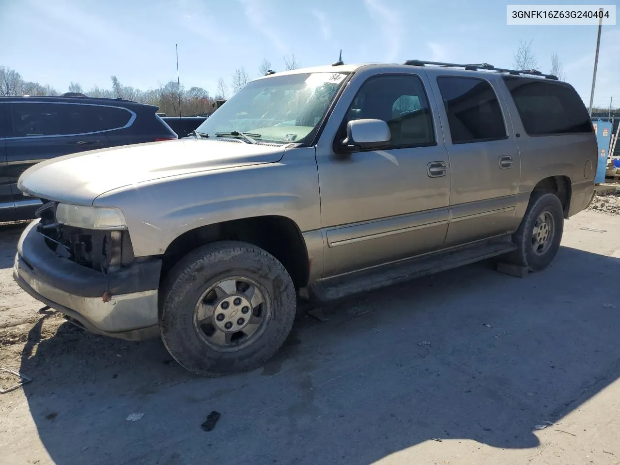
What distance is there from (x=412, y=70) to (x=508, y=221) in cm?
180

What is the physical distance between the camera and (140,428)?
8.46 feet

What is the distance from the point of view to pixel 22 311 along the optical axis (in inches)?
156

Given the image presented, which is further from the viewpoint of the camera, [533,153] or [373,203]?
[533,153]

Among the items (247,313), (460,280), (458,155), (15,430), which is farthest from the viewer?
(460,280)

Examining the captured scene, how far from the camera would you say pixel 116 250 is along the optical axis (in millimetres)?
2646

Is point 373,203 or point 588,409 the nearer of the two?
point 588,409

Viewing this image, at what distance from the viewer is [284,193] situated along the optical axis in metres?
3.06

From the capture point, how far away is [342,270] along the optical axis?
139 inches

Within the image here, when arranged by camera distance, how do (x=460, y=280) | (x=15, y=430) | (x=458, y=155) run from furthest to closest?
(x=460, y=280) > (x=458, y=155) > (x=15, y=430)

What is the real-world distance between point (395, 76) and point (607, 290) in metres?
3.00

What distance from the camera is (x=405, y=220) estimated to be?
3.74 meters

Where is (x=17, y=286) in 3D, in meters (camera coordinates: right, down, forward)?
(-2.75, 0.51, 4.52)

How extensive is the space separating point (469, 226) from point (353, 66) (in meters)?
1.73

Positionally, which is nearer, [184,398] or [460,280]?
[184,398]

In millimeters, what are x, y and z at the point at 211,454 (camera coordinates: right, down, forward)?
(-491, 1103, 2393)

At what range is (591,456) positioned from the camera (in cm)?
240

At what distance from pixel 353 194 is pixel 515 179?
204 centimetres

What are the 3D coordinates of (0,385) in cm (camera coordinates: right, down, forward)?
(-189, 94, 293)

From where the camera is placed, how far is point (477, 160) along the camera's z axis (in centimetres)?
418

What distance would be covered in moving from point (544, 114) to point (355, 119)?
8.74 feet

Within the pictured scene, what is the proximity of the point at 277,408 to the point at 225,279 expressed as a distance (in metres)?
0.82

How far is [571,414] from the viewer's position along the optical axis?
273 centimetres
